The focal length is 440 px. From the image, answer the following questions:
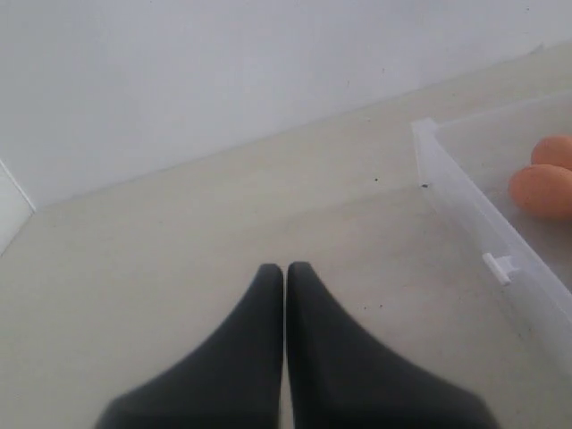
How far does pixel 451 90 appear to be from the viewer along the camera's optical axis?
0.62 meters

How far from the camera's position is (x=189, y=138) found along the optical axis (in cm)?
64.8

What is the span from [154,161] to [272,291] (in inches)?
23.65

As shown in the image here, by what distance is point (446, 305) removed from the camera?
327mm

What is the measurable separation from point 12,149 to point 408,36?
0.57 meters

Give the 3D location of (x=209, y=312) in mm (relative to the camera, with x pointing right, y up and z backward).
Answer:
(-67, -105, -393)

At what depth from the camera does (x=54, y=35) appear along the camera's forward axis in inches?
21.60

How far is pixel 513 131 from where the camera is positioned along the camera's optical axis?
0.42m

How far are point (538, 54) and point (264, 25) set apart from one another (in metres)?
0.40

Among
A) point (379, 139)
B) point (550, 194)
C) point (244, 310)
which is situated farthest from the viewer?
point (379, 139)

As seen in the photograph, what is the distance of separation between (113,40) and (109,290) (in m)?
0.31

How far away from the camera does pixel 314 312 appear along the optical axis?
8.8 centimetres

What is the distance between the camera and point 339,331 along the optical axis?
0.08 m

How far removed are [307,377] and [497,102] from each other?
22.61 inches

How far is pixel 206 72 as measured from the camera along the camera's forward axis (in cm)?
59.6

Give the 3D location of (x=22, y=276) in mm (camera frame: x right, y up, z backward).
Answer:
(-317, -99, -539)

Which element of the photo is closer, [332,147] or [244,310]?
[244,310]

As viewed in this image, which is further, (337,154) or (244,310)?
(337,154)

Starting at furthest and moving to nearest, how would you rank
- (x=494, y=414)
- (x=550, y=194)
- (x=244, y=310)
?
(x=550, y=194) > (x=494, y=414) > (x=244, y=310)

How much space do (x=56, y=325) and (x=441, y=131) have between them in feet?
1.37

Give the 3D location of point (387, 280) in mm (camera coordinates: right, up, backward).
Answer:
(85, -70, -363)

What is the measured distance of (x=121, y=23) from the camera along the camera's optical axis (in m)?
0.55

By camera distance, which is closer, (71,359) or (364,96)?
(71,359)
